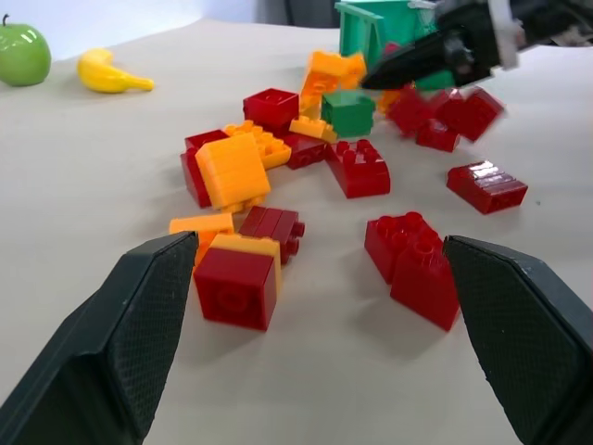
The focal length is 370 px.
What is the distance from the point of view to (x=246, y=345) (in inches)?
6.25

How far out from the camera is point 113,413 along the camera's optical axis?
0.202 feet

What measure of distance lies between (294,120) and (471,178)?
140 mm

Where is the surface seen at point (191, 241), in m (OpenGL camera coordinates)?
(-0.029, -0.005, -0.099)

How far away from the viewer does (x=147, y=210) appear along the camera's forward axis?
0.241 metres

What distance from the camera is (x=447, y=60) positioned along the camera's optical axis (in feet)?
0.906

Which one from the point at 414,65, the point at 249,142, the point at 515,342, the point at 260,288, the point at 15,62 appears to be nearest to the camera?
the point at 515,342

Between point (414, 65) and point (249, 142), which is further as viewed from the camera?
point (414, 65)

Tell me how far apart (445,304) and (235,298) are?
89mm

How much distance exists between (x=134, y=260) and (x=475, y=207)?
22.1 centimetres

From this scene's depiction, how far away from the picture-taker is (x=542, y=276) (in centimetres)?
7.2

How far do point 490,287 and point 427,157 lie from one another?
0.234m

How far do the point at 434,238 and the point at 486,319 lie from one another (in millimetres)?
98

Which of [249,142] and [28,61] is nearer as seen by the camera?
[249,142]

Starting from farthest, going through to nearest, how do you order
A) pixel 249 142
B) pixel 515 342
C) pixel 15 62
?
pixel 15 62 > pixel 249 142 > pixel 515 342

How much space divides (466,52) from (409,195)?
11.8 centimetres

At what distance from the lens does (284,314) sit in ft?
0.565

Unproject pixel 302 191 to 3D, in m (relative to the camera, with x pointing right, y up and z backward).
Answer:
(0.004, 0.023, -0.258)

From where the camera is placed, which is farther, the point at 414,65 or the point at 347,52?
the point at 347,52

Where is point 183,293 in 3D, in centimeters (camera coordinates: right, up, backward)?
(-2.9, -1.8, -9.3)

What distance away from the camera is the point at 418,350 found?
0.156 metres

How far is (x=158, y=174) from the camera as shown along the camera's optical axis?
27.7 centimetres

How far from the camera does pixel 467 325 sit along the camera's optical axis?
0.094 metres
